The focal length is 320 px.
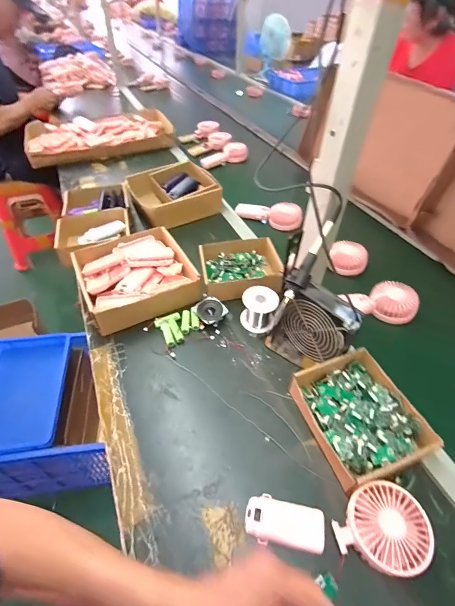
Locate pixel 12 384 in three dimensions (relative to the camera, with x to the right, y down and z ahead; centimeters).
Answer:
(-64.3, 24.5, 95.2)

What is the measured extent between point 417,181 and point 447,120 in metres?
0.126

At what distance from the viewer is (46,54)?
2.027 meters

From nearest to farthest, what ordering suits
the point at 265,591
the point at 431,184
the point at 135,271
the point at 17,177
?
the point at 265,591 → the point at 135,271 → the point at 431,184 → the point at 17,177

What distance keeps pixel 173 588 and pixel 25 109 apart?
163.9cm

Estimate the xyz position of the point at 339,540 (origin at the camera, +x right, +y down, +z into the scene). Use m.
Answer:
(0.129, 0.274, 0.367)

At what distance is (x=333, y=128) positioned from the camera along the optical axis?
1.388 ft

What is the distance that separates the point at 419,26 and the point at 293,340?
56.75 inches

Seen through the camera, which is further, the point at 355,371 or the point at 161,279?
the point at 161,279

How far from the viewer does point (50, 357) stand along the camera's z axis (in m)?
1.006

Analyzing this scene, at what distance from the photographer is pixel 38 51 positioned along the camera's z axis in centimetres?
201.9

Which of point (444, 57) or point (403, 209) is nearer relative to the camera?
point (403, 209)

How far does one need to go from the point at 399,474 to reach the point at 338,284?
1.379 feet

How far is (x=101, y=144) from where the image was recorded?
3.581 ft

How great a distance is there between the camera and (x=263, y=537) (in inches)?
15.00

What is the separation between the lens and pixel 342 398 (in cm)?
48.3

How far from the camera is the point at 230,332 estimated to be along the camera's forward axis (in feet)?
1.971

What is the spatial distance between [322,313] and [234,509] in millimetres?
294

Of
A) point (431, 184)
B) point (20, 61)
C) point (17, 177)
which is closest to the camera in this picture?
point (431, 184)

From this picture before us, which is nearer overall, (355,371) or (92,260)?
(355,371)

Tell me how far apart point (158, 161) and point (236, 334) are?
849mm

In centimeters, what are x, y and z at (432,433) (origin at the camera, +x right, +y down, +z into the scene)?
(27.0, 17.3, 41.8)

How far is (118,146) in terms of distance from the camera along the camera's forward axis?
3.637 feet
